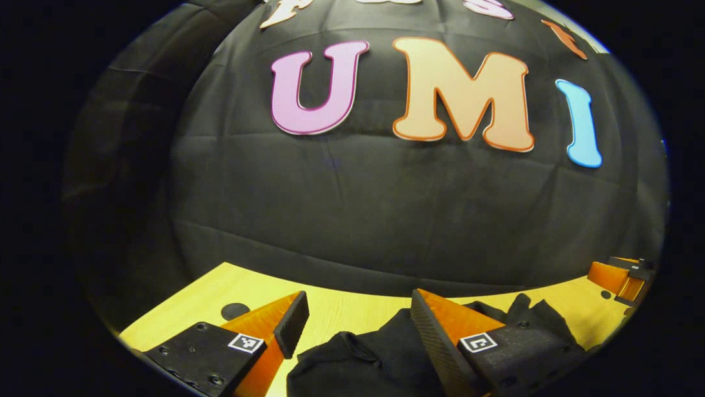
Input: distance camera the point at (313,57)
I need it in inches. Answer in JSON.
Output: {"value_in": 16.1}
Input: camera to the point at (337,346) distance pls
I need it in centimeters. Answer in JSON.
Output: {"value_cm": 19.8}
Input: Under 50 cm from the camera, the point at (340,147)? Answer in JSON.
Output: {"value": true}
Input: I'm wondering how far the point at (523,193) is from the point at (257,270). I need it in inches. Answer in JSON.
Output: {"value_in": 29.5}
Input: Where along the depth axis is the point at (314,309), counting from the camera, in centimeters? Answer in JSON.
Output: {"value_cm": 27.9}
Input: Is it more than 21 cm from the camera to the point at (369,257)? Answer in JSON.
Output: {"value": true}
